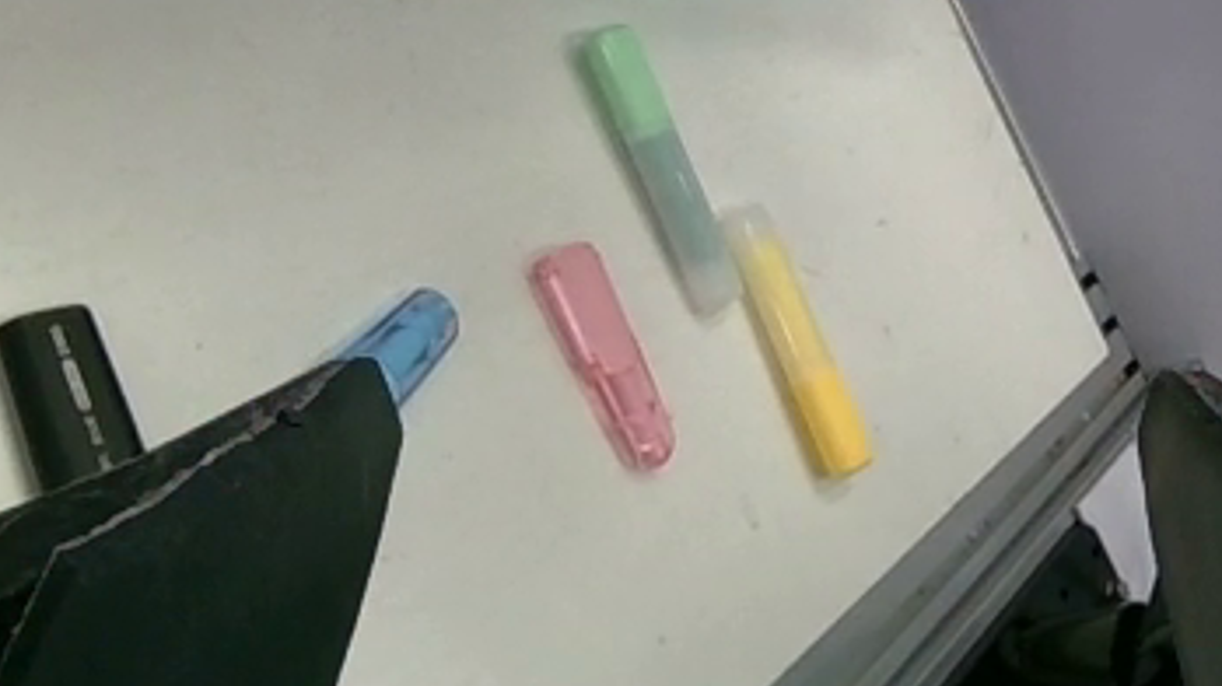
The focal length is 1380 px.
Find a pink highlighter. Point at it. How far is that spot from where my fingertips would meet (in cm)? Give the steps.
Where the fingertips would meet: at (761, 395), depth ≈ 14.9 cm
Pink highlighter: at (575, 288), depth ≈ 48.8 cm
Ahead = object depth - fingertip depth = 48.8 - 14.9 = 33.9 cm
Right of the fingertips ≈ -7.8 cm
Down from the fingertips ≈ 0.0 cm
Total distance = √(ahead² + right² + down²) = √(33.9² + (-7.8)² + 0.0²) = 34.8 cm
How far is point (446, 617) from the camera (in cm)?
42.1
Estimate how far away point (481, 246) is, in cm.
47.6
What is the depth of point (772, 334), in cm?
56.5
